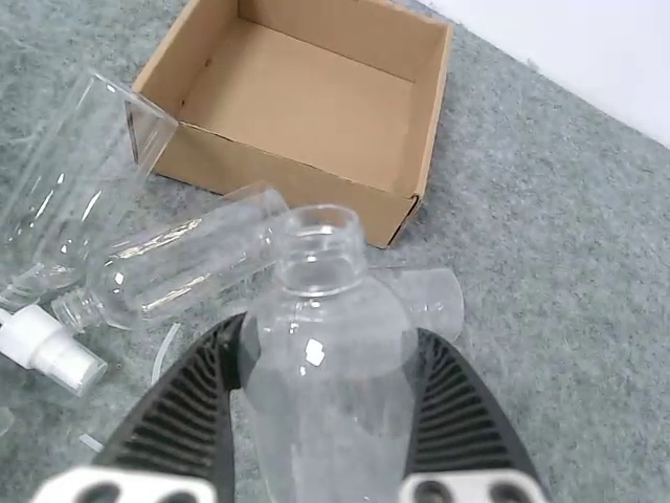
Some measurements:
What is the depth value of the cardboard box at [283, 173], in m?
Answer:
0.248 m
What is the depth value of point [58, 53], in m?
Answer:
0.304 m
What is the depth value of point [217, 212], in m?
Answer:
0.247 m
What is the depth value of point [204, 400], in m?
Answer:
0.099 m
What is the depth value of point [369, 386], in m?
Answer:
0.111 m
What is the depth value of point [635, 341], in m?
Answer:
0.300 m
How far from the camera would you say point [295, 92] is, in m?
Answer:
0.335 m
